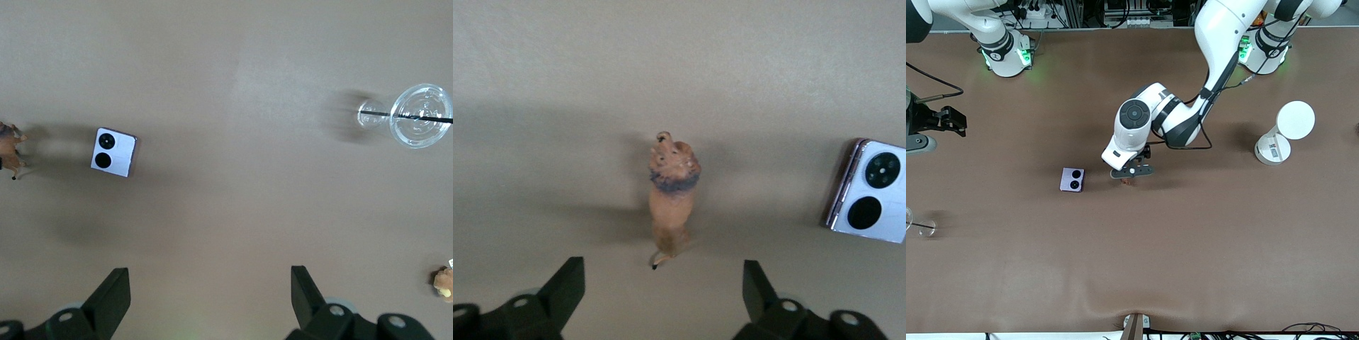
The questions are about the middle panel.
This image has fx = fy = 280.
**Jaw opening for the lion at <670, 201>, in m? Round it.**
0.03 meters

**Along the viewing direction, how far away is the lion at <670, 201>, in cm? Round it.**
18 centimeters

